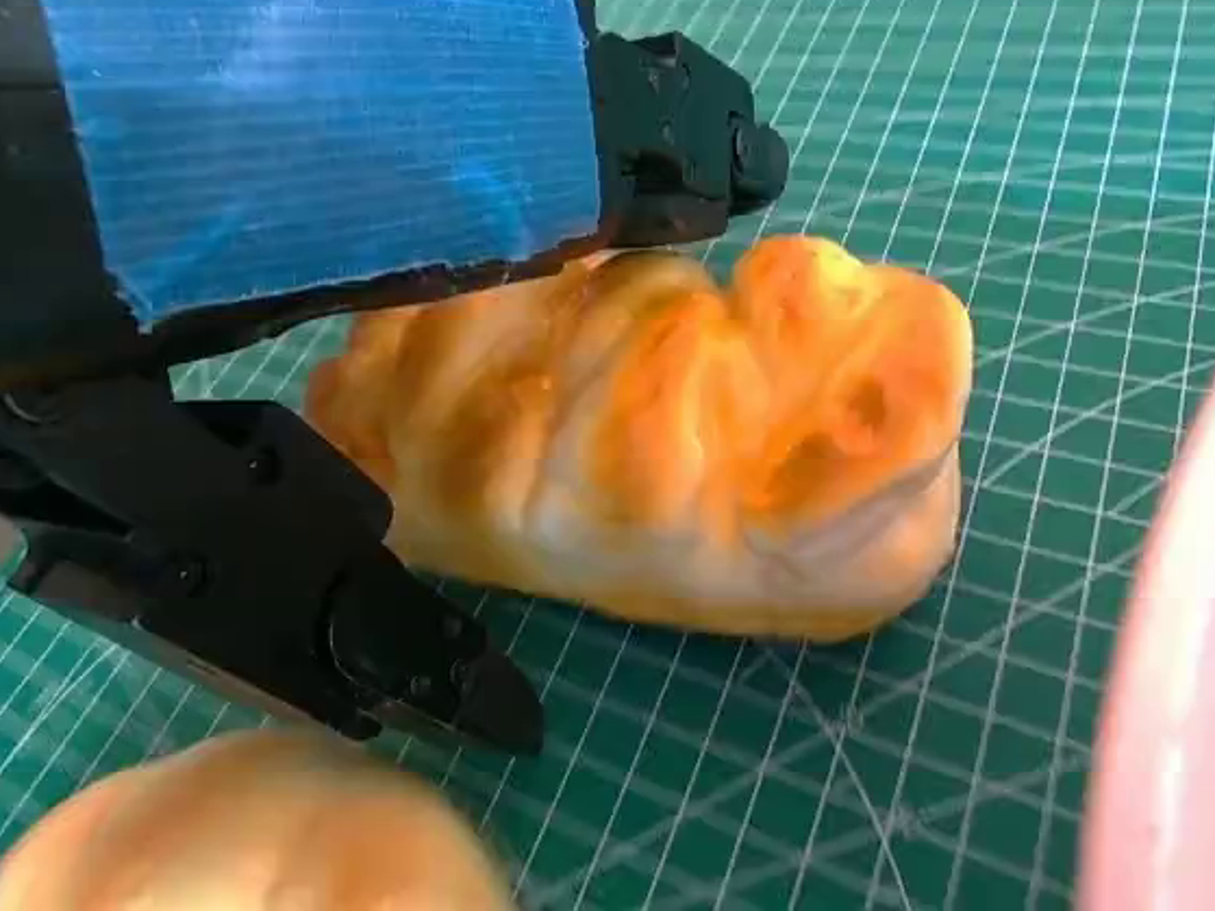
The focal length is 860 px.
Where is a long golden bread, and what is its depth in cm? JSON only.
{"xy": [670, 442], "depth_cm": 11.6}
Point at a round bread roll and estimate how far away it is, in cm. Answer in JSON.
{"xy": [238, 833], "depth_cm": 10.4}
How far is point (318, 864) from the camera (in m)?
0.10
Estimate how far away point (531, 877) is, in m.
0.13
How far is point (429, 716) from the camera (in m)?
0.10
